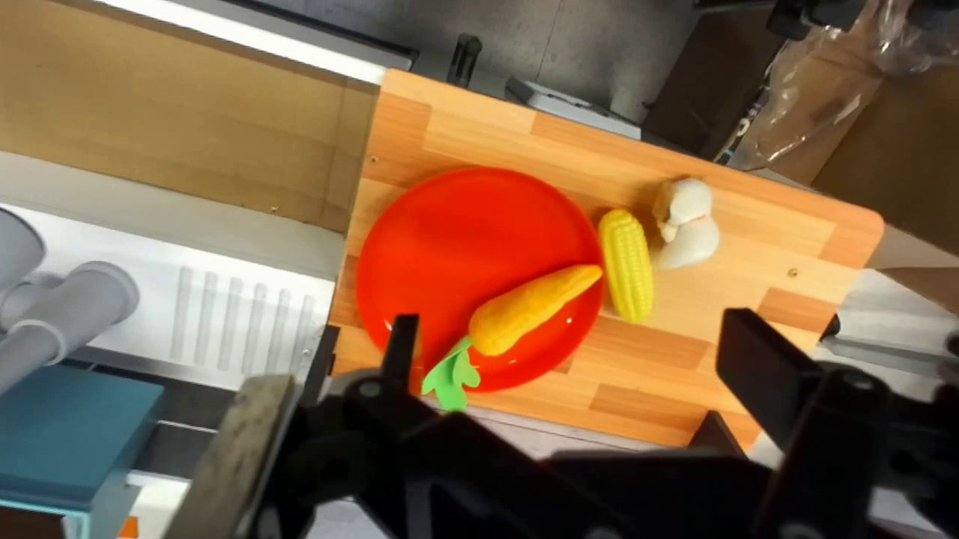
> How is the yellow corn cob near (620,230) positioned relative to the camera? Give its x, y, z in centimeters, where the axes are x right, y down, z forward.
(10.1, -3.0, 40.2)
